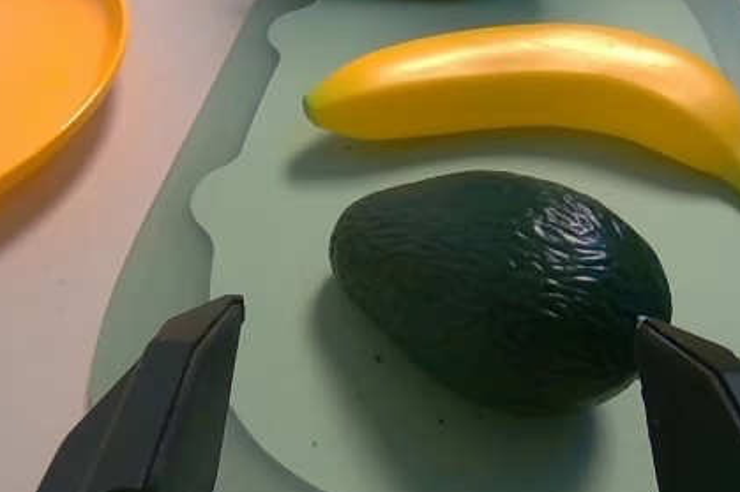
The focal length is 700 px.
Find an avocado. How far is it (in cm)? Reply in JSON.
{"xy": [511, 284], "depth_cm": 14.3}
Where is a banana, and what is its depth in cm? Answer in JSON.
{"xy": [629, 85], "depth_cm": 22.0}
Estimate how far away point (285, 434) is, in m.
0.178
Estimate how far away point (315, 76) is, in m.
0.270
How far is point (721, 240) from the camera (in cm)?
21.4
